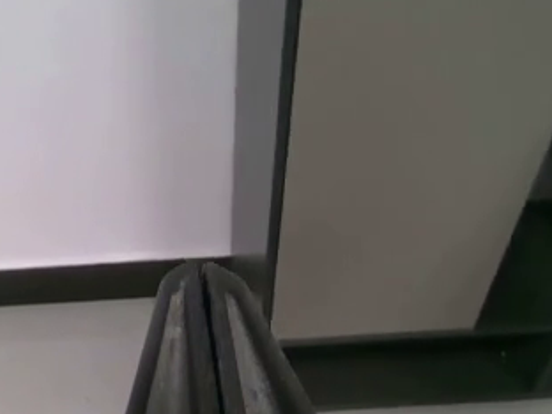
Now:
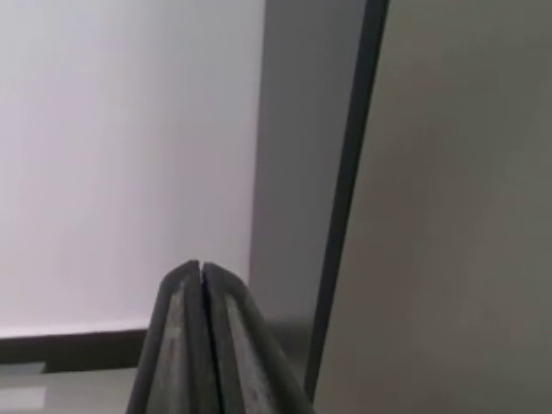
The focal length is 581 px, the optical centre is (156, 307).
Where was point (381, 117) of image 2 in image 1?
[309, 39]
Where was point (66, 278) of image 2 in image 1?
[76, 213]
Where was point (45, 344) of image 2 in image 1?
[57, 274]
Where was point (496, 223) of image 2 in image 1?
[404, 127]
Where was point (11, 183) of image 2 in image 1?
[32, 126]
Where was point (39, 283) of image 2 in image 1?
[54, 218]
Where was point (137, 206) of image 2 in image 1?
[136, 147]
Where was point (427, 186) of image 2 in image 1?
[348, 95]
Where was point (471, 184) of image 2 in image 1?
[381, 94]
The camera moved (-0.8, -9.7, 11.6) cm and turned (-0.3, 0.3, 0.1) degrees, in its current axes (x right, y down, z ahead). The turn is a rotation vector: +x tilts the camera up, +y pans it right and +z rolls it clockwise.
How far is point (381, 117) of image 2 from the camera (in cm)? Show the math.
Match in image 1: (309, 39)
Lens distortion: small
Corrected for the turn = (309, 39) rotated by (0.3, -0.3, -0.1) degrees = (306, 35)
Shift in y = 35 − 117 = -82 px
Pixels from centre = 35 − 307 = -272 px
Depth = (focal length × move down − pixels from centre × move ahead) / shift = (581 × (-9.7) − (-272) × 11.6) / (-82) = (-5635.7 − (-3155.2)) / (-82) = -2480.5 / (-82) = 30.2 cm
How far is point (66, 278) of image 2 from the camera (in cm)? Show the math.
Match in image 1: (76, 213)
Lens distortion: small
Corrected for the turn = (76, 213) rotated by (0.3, -0.3, -0.1) degrees = (73, 210)
Shift in y = 210 − 278 = -68 px
Pixels from centre = 210 − 307 = -97 px
Depth = (focal length × move down − pixels from centre × move ahead) / shift = (581 × (-9.7) − (-97) × 11.6) / (-68) = (-5635.7 − (-1125.2)) / (-68) = -4510.5 / (-68) = 66.3 cm
